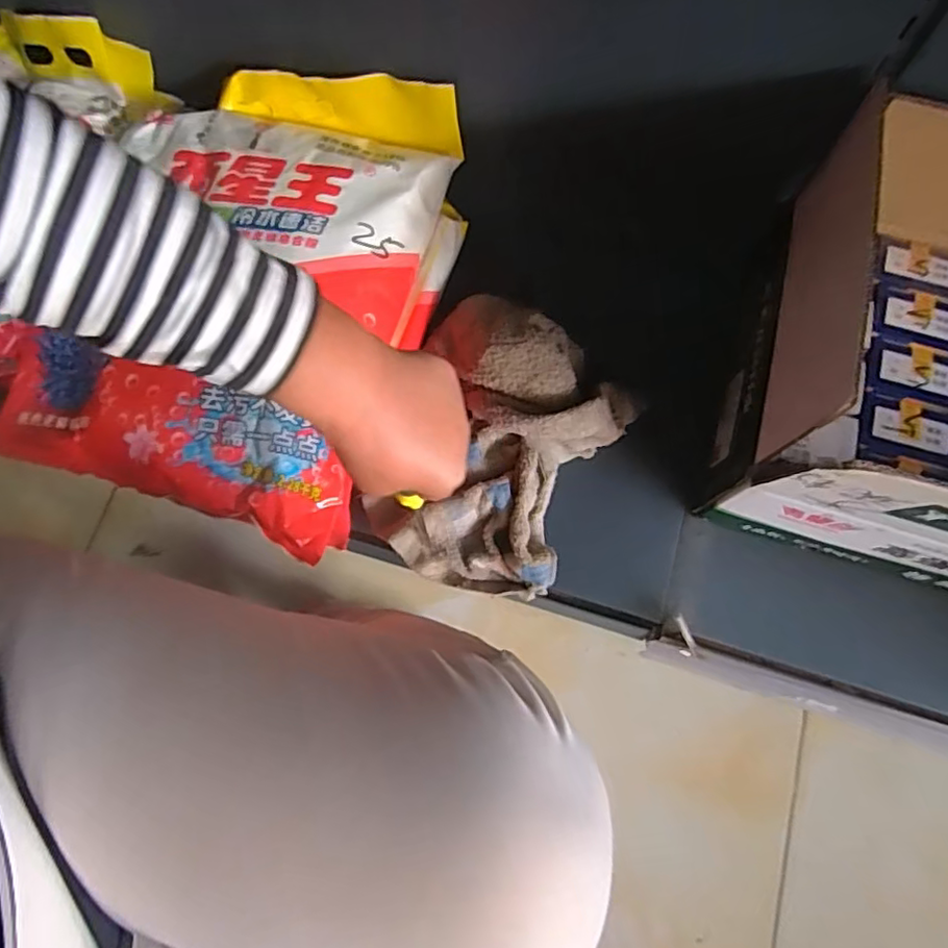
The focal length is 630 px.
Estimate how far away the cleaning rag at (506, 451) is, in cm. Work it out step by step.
Opposite edges: (557, 323), (430, 579)
True size ≈ 24.2 cm
Apparent size = sqrt((557 - 430)^2 + (579 - 323)^2) = 286 px
Depth = focal length * true size / apparent size = 630 * 24.2 / 286 = 53.3 cm
